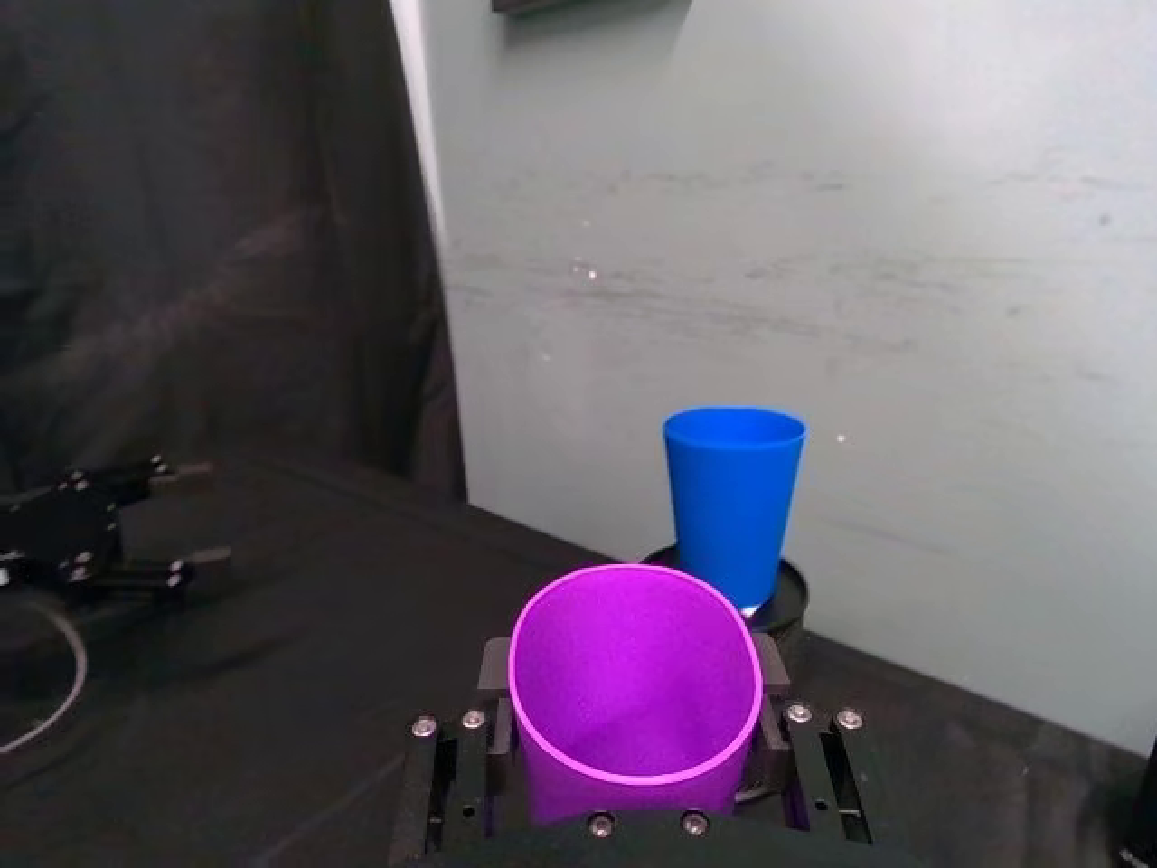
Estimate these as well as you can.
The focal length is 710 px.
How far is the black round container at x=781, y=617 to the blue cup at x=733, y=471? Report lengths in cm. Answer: 7.4 cm
